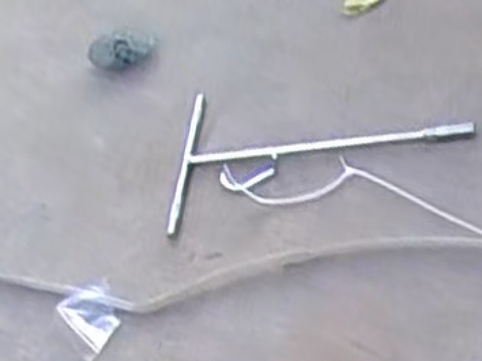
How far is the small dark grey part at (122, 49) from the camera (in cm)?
101.8
